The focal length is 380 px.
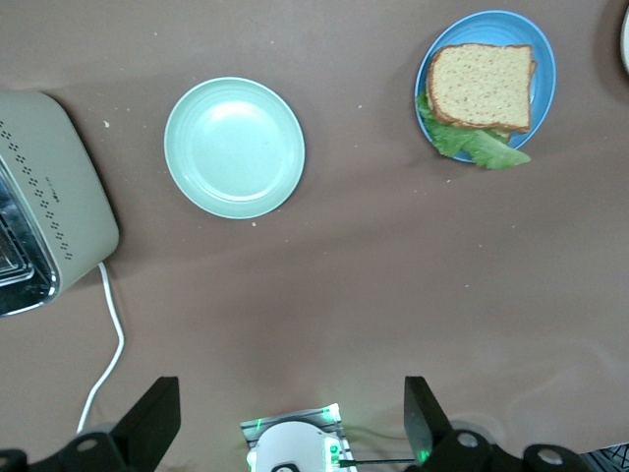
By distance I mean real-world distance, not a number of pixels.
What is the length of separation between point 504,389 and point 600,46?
0.607m

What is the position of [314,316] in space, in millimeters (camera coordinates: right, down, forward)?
(-7, 134, 669)

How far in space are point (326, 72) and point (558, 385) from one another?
2.401 ft

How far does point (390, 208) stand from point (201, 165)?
297mm

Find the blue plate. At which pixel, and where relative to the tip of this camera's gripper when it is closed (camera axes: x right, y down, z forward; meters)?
[543,61], offset (0.326, -0.313, 0.365)

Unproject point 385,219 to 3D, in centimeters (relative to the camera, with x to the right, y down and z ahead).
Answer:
(10.9, -3.3, 61.3)

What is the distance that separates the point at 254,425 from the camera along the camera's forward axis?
0.749m

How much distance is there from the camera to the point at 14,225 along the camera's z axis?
40.5 cm

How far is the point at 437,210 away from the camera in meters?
0.612

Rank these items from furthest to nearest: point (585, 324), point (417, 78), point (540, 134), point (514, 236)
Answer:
1. point (585, 324)
2. point (514, 236)
3. point (540, 134)
4. point (417, 78)

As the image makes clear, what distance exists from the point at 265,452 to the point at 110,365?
0.325 m

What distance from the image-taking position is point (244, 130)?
21.63 inches

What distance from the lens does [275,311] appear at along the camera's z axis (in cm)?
66.2

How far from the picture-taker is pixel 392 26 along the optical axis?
519 millimetres

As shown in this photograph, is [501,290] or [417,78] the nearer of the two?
[417,78]

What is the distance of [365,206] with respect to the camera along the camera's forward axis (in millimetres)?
605

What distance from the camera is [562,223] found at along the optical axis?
0.628m

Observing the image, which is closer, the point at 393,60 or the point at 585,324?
the point at 393,60
